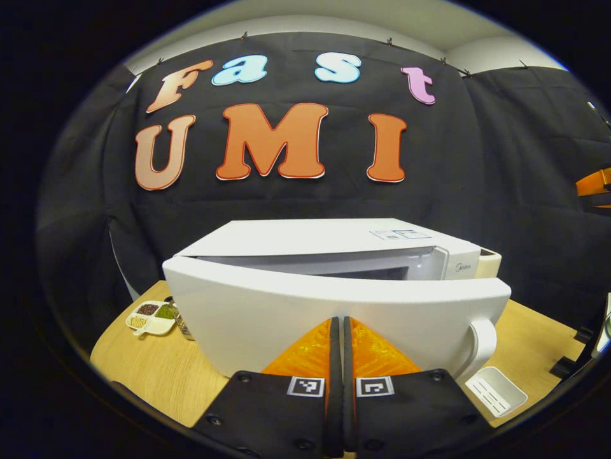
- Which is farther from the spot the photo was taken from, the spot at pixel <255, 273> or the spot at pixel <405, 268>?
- The spot at pixel <405, 268>
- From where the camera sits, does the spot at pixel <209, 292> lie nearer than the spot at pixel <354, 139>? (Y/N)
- Y
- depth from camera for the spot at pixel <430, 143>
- Roughly 66.3 centimeters
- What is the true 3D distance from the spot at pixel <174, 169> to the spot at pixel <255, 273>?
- Roughly 68.1 centimeters
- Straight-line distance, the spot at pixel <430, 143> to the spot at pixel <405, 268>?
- Roughly 74.2 centimeters
